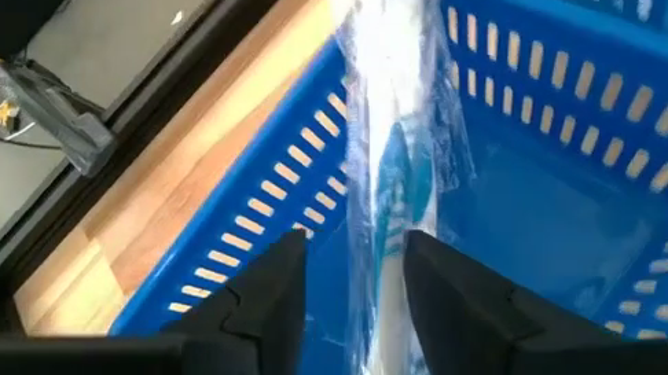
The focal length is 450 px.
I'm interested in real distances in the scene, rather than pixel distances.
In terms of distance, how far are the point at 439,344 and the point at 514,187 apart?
0.277ft

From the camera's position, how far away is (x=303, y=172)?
0.484 feet

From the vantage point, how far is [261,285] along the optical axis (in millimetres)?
76

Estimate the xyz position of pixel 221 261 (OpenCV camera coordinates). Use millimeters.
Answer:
(-37, 24, 145)

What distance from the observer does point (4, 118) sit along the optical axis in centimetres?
168.7

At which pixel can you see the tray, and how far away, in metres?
(533, 267), 0.144 metres

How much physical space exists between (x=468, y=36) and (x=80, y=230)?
210mm

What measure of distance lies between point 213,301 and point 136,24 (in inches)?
70.36

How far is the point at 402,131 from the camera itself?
4.56 inches

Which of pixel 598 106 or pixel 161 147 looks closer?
pixel 598 106

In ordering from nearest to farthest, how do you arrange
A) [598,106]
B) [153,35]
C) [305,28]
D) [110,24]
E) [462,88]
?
[598,106], [462,88], [305,28], [153,35], [110,24]

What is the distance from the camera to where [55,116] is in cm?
20.9

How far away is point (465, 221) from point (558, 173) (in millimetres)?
34

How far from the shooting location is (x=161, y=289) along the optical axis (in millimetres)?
133

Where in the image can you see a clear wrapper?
[389,131]

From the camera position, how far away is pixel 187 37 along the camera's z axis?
0.217 meters

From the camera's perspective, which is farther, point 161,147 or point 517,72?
point 161,147

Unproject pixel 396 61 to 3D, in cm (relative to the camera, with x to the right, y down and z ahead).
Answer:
(1.7, -3.4, 11.9)

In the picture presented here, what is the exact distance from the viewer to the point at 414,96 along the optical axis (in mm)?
117
